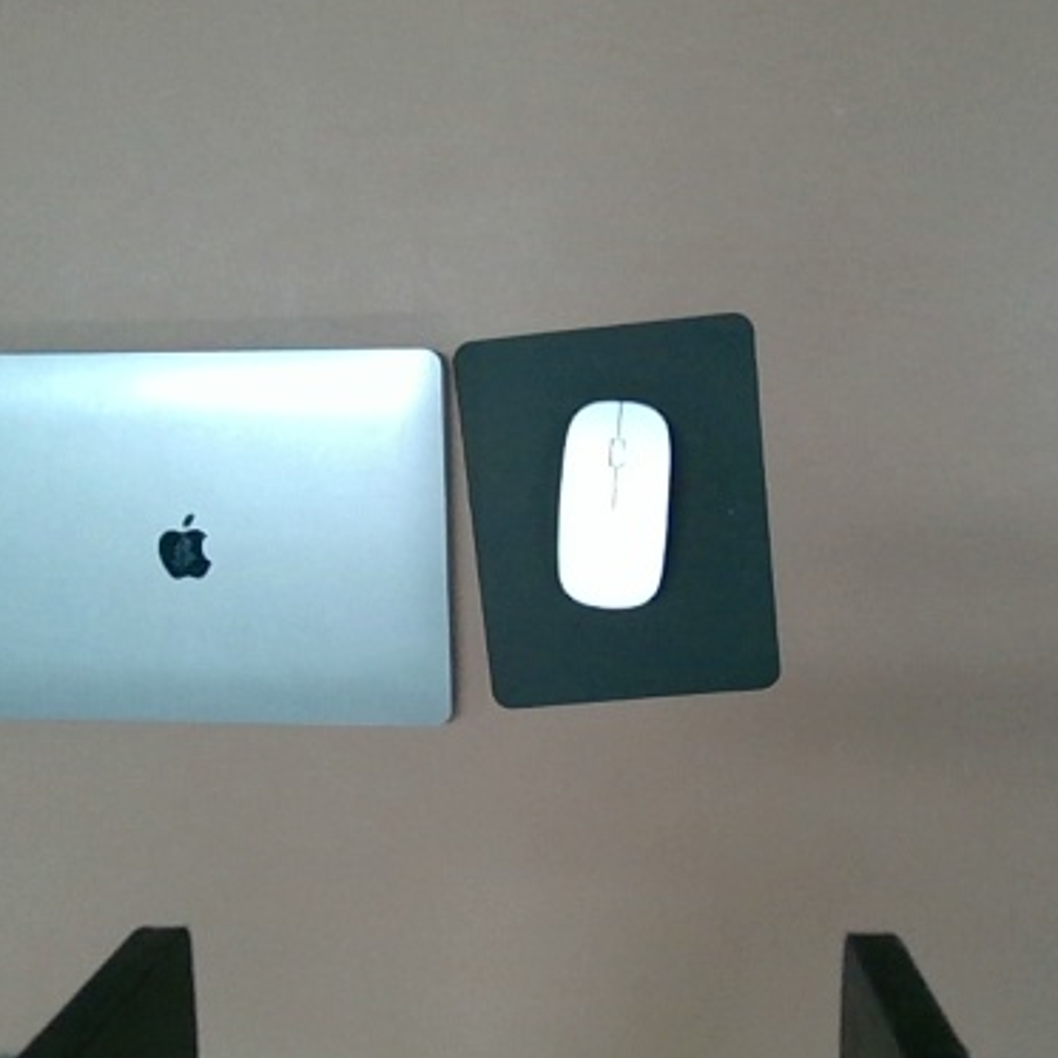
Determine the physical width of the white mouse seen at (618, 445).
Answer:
About 5.6 cm, judging by the image.
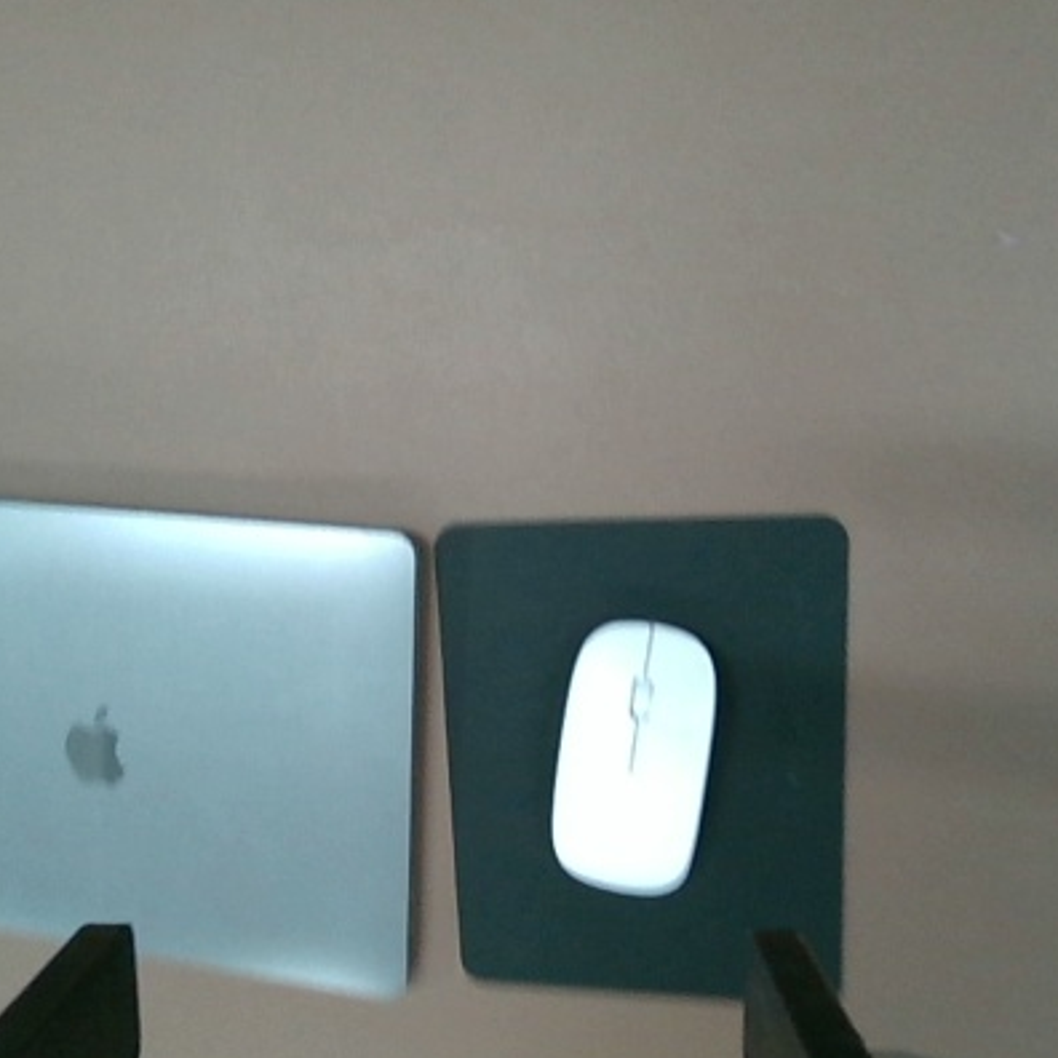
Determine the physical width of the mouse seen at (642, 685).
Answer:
About 5.9 cm, judging by the image.
